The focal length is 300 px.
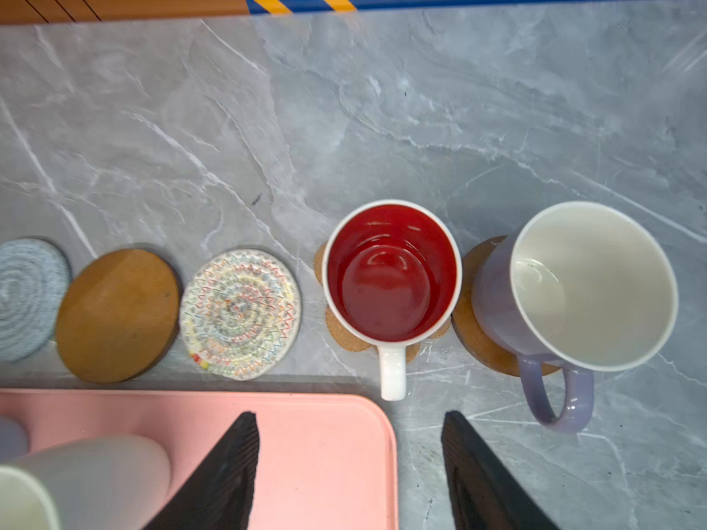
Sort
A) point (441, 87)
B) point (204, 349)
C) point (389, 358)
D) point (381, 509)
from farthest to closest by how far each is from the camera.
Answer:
point (441, 87) > point (204, 349) > point (381, 509) > point (389, 358)

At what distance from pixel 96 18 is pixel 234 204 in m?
0.342

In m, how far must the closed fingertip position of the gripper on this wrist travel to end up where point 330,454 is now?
0.166

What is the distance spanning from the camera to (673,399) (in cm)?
23.4

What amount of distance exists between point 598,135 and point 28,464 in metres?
0.475

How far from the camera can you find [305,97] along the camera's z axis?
31.7 centimetres

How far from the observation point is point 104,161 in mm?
311

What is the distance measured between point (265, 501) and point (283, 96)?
35.1cm

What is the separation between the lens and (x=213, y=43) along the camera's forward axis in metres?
0.341

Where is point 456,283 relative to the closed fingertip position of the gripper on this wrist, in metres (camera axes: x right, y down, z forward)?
(0.061, -0.038, 0.081)

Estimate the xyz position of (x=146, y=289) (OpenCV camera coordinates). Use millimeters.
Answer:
(-184, 20, 265)

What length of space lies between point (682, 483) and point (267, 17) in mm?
561

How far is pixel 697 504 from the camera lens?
21.8 centimetres

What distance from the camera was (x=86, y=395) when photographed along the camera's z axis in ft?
0.823

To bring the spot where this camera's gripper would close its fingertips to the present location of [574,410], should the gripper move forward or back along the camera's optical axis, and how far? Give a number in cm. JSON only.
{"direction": "forward", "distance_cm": 6.7}

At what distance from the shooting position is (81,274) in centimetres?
27.2

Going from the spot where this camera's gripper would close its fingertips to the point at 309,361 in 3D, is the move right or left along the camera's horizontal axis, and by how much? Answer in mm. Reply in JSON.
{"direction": "left", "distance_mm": 36}

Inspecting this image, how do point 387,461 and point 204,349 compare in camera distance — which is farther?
point 204,349

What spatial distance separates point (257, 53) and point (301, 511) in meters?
0.418

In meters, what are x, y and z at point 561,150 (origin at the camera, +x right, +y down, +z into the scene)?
(0.203, -0.105, 0.287)

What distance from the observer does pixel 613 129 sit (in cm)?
28.9

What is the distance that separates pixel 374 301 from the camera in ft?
0.821

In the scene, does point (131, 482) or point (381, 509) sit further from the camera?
point (381, 509)

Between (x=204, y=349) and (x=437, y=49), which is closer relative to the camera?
(x=204, y=349)

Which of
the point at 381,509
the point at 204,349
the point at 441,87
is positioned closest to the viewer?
the point at 381,509

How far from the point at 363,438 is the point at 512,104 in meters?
0.328

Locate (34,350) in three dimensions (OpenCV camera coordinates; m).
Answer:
(-0.282, 0.070, 0.266)
